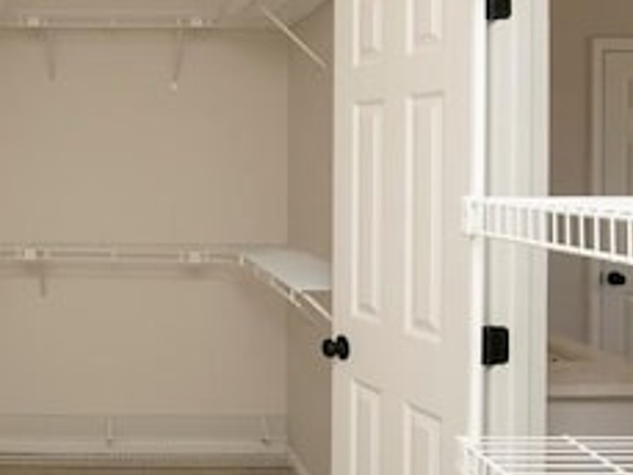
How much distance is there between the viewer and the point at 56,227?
12.5ft

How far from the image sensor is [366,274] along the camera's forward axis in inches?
93.6

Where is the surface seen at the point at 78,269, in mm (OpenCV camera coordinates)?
(-1152, 160, 3850)

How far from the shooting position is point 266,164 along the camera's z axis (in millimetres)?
4036

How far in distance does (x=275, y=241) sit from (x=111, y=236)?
0.80 metres

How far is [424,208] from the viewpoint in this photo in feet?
7.04

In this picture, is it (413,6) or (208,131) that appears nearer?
(413,6)

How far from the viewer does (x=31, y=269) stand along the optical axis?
3797 mm

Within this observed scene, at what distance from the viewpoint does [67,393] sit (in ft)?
12.7

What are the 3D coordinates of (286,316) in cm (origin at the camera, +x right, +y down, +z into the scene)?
(-17, 37, 406)

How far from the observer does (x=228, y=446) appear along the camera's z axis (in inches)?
159

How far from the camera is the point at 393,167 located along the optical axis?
7.37ft

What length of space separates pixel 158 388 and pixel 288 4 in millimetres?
1915

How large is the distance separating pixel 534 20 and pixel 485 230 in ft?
3.32

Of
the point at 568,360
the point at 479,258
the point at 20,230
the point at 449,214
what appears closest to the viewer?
the point at 479,258

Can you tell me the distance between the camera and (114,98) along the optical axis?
3814mm

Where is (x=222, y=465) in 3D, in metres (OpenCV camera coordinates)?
(-0.47, 1.06, 3.96)

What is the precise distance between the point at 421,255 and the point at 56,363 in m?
2.33

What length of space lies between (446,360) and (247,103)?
87.0 inches

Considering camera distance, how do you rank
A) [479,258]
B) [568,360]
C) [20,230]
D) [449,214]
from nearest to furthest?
[479,258], [449,214], [568,360], [20,230]

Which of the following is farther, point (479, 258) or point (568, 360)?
point (568, 360)

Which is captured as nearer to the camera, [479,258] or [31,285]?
[479,258]

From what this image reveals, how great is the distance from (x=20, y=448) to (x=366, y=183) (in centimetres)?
237
